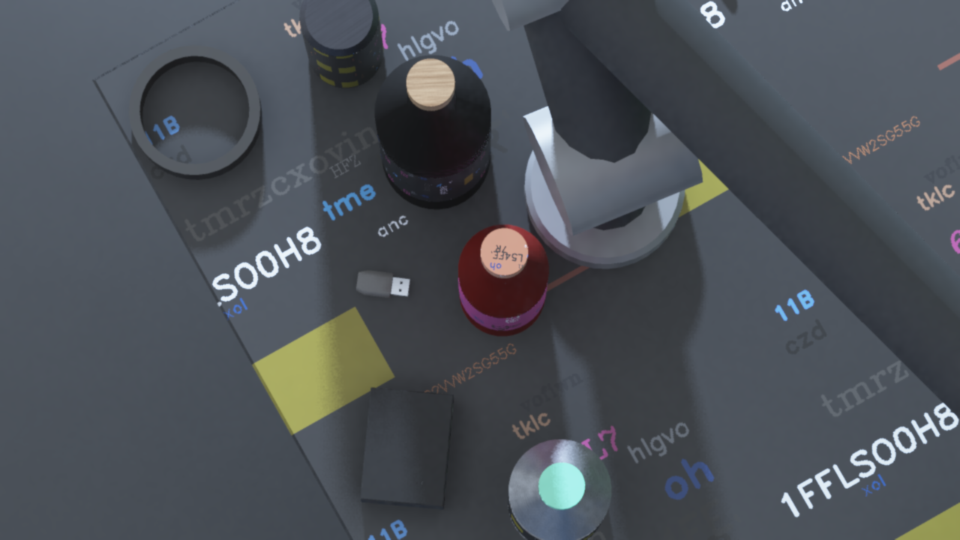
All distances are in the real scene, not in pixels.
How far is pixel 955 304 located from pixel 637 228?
0.306m

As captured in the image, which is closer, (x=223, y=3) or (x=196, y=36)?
(x=196, y=36)

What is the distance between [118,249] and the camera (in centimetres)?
345.8

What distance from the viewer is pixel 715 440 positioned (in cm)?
266.8

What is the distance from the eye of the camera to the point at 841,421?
266.9cm

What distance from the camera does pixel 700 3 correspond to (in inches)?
106.49

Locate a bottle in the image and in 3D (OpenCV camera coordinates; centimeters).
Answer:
(502, 280), at (1.5, 0.7, 247.7)

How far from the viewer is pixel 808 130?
7.812 ft

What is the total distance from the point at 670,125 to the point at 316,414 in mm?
424

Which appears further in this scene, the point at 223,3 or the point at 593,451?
the point at 223,3

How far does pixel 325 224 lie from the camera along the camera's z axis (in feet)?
8.812

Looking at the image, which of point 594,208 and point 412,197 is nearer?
point 594,208

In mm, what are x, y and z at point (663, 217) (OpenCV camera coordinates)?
(126, -36, 2651)

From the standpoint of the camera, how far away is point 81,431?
3.439 metres

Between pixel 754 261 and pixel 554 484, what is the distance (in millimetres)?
273

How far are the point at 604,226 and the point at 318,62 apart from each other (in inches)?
8.83

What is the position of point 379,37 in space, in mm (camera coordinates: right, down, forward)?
(-68, -157, 2609)

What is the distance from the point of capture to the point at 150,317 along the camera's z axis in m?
3.451
